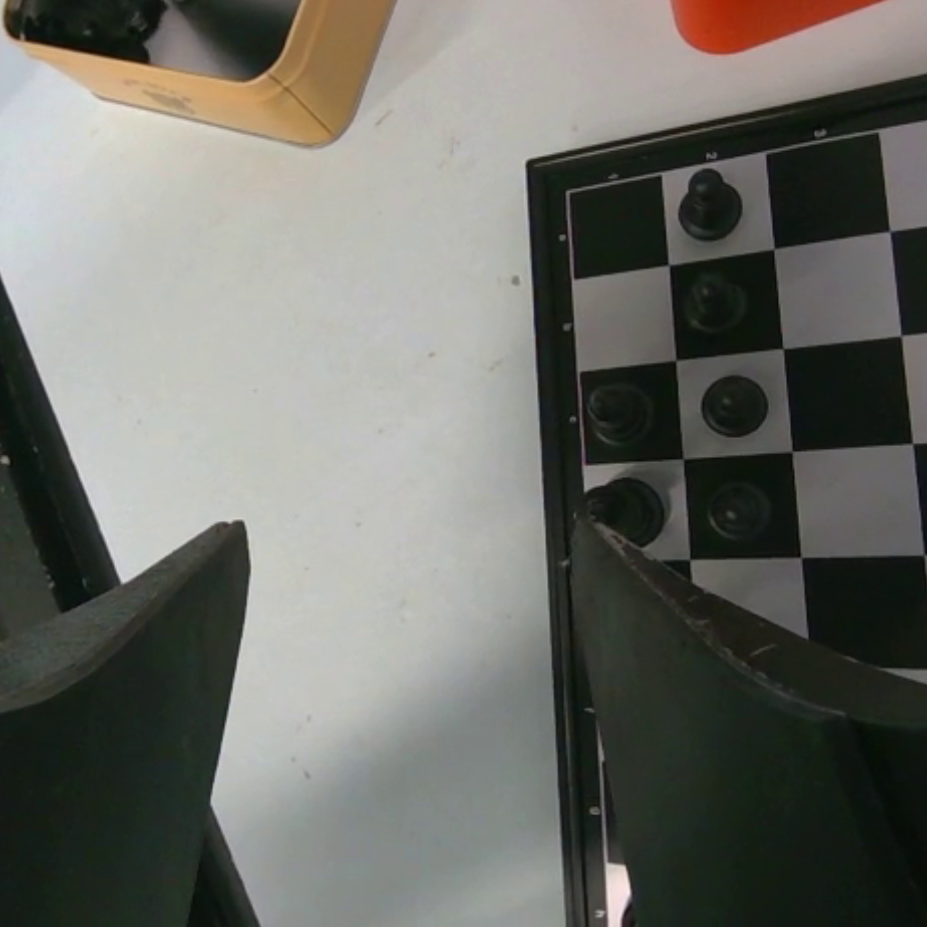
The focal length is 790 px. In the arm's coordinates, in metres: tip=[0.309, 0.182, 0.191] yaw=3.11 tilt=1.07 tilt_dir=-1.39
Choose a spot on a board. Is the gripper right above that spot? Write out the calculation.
Board: at (883, 255)
Spot straight below the gripper: (576, 549)
Offset right in the picture: about 0.110 m
Offset up in the picture: about 0.095 m
Picture right, in the arm's axes = (cos(yaw), sin(yaw)) = (cos(3.11), sin(3.11)) = (-1.000, 0.032)
Picture up, in the arm's axes = (-sin(yaw), cos(yaw)) = (-0.032, -1.000)
Move = offset right * picture right + offset up * picture up = 0.110 * (-1.000, 0.032) + 0.095 * (-0.032, -1.000) = (-0.113, -0.091) m
Goal = tip + move = (0.309, 0.182) + (-0.113, -0.091) = (0.196, 0.091) m
Length of the move = sqrt((-0.113)^2 + (-0.091)^2) = 0.145 m
Lined up (within 0.02 m)? 0.145 >= 0.02, so no
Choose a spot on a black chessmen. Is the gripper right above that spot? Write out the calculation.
Black chessmen: at (711, 209)
Spot straight below the gripper: (576, 549)
Offset right in the picture: about 0.057 m
Offset up in the picture: about 0.114 m
Picture right, in the arm's axes = (cos(yaw), sin(yaw)) = (cos(3.11), sin(3.11)) = (-1.000, 0.032)
Picture up, in the arm's axes = (-sin(yaw), cos(yaw)) = (-0.032, -1.000)
Move = offset right * picture right + offset up * picture up = 0.057 * (-1.000, 0.032) + 0.114 * (-0.032, -1.000) = (-0.061, -0.112) m
Goal = tip + move = (0.309, 0.182) + (-0.061, -0.112) = (0.248, 0.070) m
Length of the move = sqrt((-0.061)^2 + (-0.112)^2) = 0.128 m
Lined up (within 0.02 m)? 0.128 >= 0.02, so no
